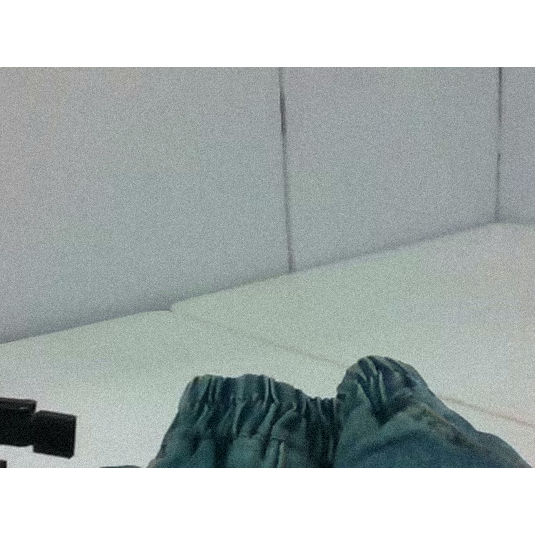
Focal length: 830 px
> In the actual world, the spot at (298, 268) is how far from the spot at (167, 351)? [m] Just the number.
0.320
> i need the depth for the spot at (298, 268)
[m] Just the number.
1.043
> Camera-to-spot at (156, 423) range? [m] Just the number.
0.593
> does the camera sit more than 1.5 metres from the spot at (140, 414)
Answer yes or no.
no
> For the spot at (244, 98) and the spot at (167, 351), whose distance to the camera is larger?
spot at (244, 98)
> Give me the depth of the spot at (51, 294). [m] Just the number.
0.868
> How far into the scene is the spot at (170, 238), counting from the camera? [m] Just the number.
0.937
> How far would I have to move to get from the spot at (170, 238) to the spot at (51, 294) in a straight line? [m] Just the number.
0.149
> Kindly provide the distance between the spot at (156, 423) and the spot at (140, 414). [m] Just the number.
0.023
